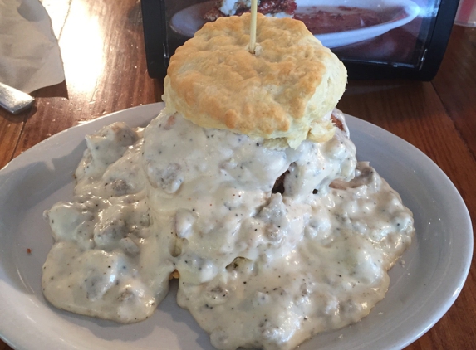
How much extra distance from the camera does the spot at pixel (70, 135) have compared with the white gravy at (226, 232) in centimetres?
Answer:
10.5 cm.
Tell me the distance between the camera and the biscuit at (256, 80). In centimetres, please.
Answer:
33.9 cm.
What's the camera's distance to the spot at pixel (295, 125) in centimetres?
Answer:
33.8 cm.
